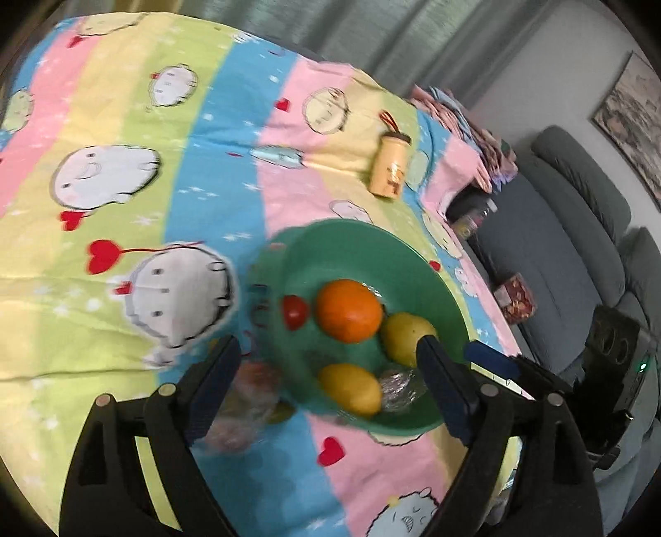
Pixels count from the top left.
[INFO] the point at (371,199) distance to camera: 48.0 cm
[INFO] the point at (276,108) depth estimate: 35.6 cm
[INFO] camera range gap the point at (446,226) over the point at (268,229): 40.8 cm
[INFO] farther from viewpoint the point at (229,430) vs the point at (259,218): the point at (259,218)
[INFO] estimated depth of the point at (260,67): 31.0 cm
